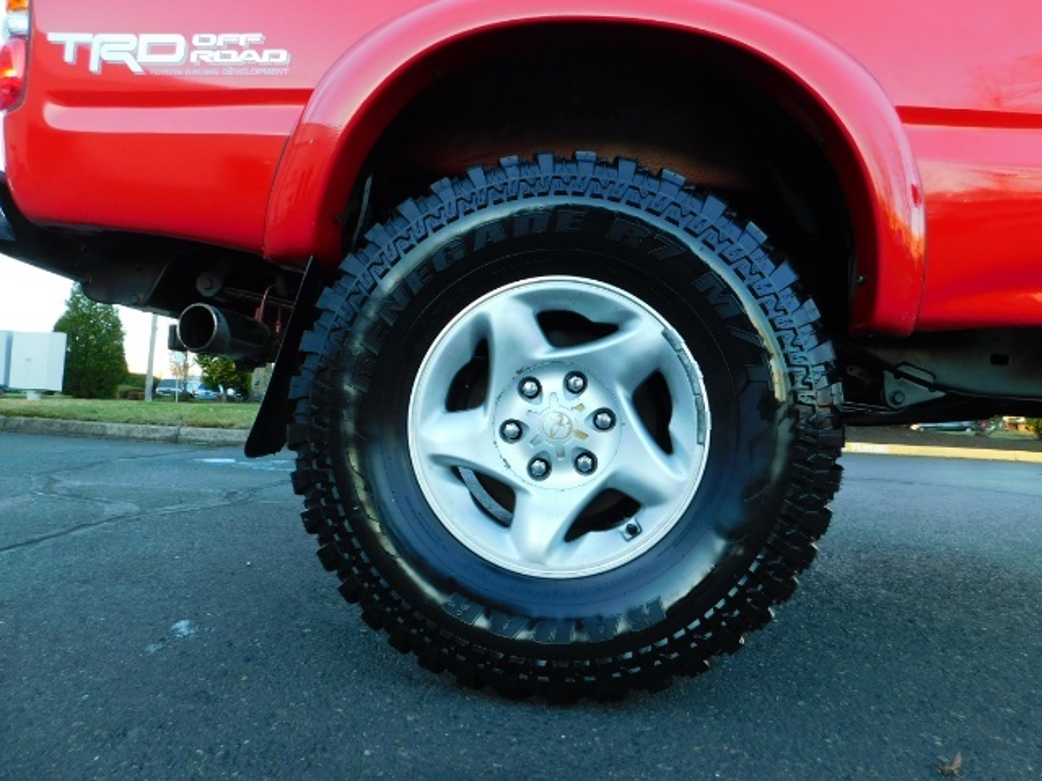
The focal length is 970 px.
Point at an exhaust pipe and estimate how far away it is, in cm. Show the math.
Location: (223, 334)
Edge pixels: (178, 321), (269, 345)
Apparent size = sqrt((269 - 178)**2 + (345 - 321)**2) = 94 px
Actual size ~ 15.4 cm
Depth = focal length * actual size / apparent size = 970 * 15.4 / 94 = 158.9 cm
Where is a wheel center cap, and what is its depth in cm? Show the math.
Location: (556, 427)
Edge pixels: (520, 370), (590, 479)
Apparent size = sqrt((590 - 520)**2 + (479 - 370)**2) = 130 px
Actual size ~ 19.1 cm
Depth = focal length * actual size / apparent size = 970 * 19.1 / 130 = 142.5 cm
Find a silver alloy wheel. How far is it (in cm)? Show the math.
Location: (559, 430)
Edge pixels: (432, 505), (689, 352)
Apparent size = sqrt((689 - 432)**2 + (505 - 352)**2) = 299 px
Actual size ~ 43.9 cm
Depth = focal length * actual size / apparent size = 970 * 43.9 / 299 = 142.4 cm
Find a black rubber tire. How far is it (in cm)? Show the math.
Location: (738, 471)
Edge pixels: (288, 431), (840, 427)
Apparent size = sqrt((840 - 288)**2 + (431 - 427)**2) = 552 px
Actual size ~ 78.2 cm
Depth = focal length * actual size / apparent size = 970 * 78.2 / 552 = 137.4 cm
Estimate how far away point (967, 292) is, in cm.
142.7
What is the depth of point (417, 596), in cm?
136.0
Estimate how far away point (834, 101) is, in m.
1.39
